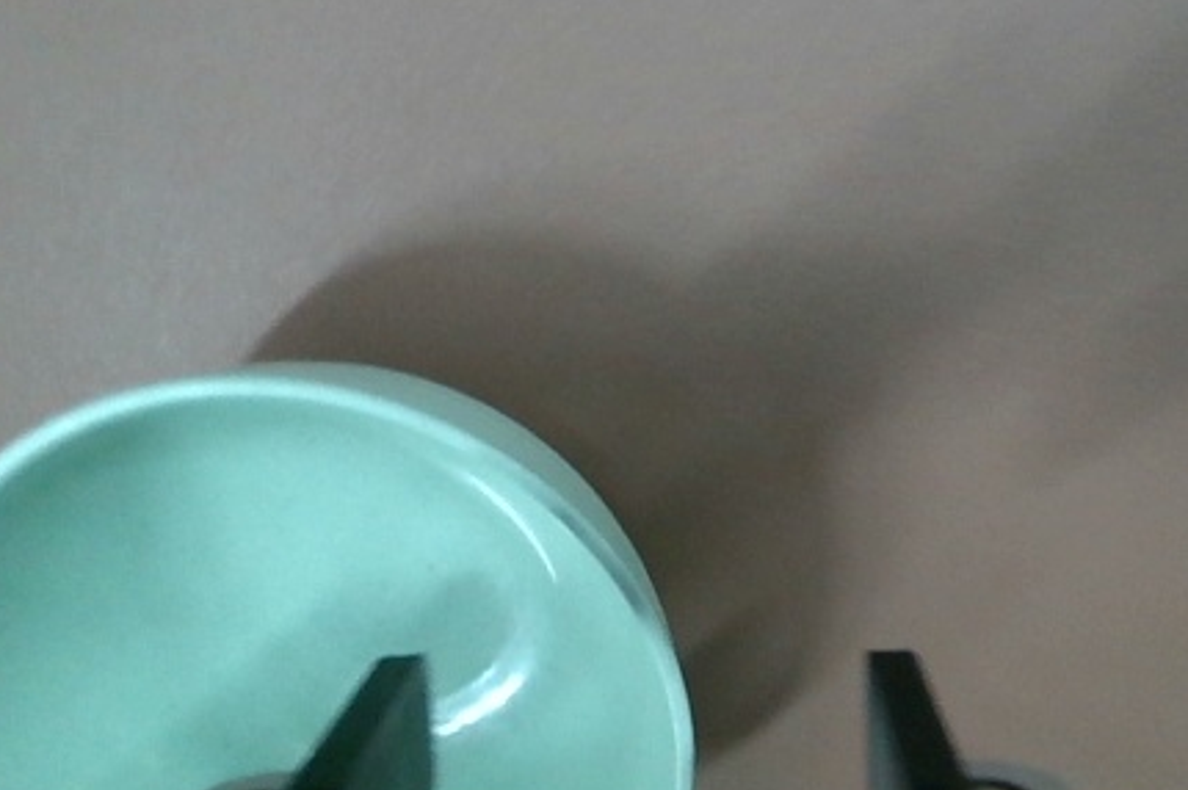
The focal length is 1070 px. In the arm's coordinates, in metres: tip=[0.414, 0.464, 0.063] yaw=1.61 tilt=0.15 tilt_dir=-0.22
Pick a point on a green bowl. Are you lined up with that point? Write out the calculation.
Green bowl: at (192, 658)
Where the gripper would land: (653, 659)
Error right in the image ≈ -0.094 m
Error up in the image ≈ -0.022 m
Image right, in the arm's axes = (cos(yaw), sin(yaw)) = (cos(1.61), sin(1.61)) = (-0.039, 0.999)
Image up, in the arm's axes = (-sin(yaw), cos(yaw)) = (-0.999, -0.039)
Move = error right × image right + error up × image up = -0.094 × (-0.039, 0.999) + (-0.022) × (-0.999, -0.039) = (0.026, -0.093) m
Goal = tip + move = (0.414, 0.464) + (0.026, -0.093) = (0.440, 0.371) m
Distance to move = √(0.026² + (-0.093)²) = 0.097 m
Lined up (within 0.02 m)? 0.097 ≥ 0.02, so no
